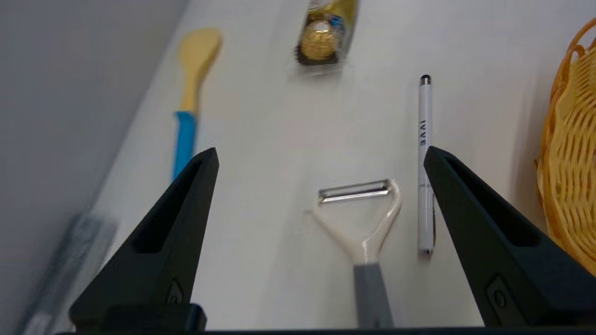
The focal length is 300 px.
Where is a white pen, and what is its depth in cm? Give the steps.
Position in the image: (425, 90)
Edge pixels: (423, 75), (427, 254)
Size in the image = sqrt((427 - 423)^2 + (254 - 75)^2) = 179 px
True size ≈ 14.3 cm
Distance from the camera = focal length * true size / size in the image = 300 * 14.3 / 179 = 24.0 cm
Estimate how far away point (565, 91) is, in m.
0.182
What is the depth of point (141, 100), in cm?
30.8
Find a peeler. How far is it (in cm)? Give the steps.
Position in the image: (361, 247)
Edge pixels: (356, 184), (356, 310)
Size in the image = 310 - 184 = 126 px
True size ≈ 8.9 cm
Distance from the camera = focal length * true size / size in the image = 300 * 8.9 / 126 = 21.2 cm
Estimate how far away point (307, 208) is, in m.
0.238
